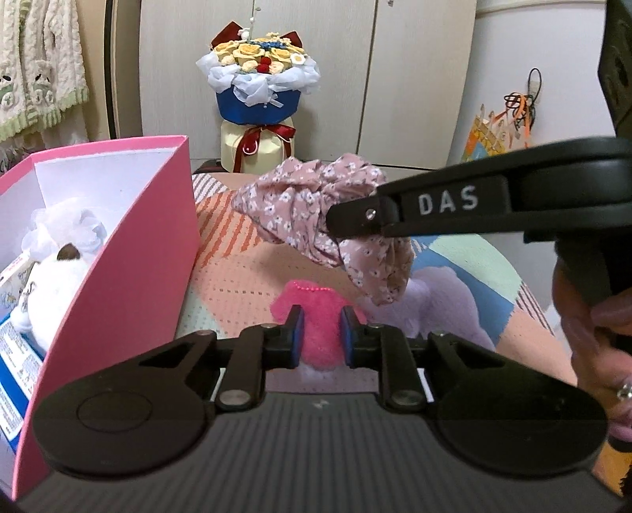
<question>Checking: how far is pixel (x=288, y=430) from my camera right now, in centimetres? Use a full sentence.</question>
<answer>Pixel (x=288, y=430) has a depth from the camera of 5.0 cm.</answer>
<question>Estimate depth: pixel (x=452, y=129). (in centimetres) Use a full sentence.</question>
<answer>The depth of pixel (x=452, y=129) is 89.5 cm.</answer>
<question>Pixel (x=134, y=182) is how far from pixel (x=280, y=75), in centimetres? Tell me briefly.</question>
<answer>Straight-line distance, pixel (x=280, y=75) to pixel (x=134, y=182): 41.6 cm.</answer>
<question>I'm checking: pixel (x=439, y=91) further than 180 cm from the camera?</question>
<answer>Nope</answer>
